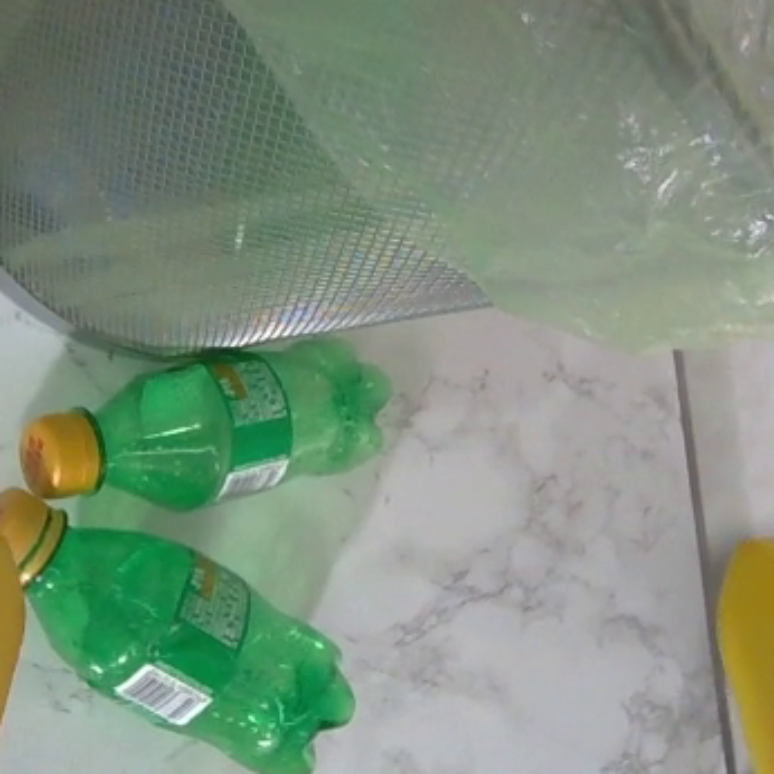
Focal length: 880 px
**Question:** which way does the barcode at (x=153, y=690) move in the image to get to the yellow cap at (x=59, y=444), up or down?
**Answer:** Up

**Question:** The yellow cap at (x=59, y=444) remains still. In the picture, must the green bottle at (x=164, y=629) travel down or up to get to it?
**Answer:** Up

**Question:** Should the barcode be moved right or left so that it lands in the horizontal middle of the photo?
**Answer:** Right

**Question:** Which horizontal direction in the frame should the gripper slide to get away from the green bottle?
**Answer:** Right

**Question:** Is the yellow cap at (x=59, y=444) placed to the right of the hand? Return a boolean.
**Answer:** False

